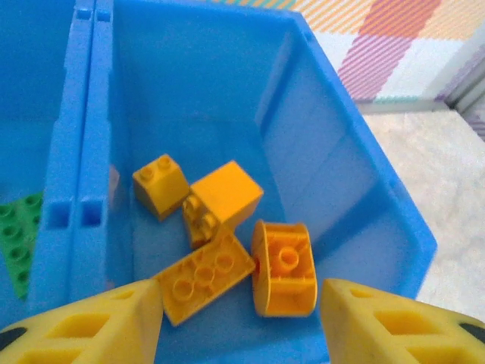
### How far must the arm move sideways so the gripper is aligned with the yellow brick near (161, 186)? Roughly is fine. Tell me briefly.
Probably 0.06 metres to the left.

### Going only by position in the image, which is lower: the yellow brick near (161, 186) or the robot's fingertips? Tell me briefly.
The robot's fingertips are lower in the image.

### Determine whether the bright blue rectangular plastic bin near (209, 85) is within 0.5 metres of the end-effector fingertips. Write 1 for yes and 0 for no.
1

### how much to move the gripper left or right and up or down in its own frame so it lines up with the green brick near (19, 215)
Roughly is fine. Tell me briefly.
Shift 0.14 metres to the left and 0.03 metres down.

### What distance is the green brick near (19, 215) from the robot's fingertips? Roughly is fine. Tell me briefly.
approx 0.17 metres

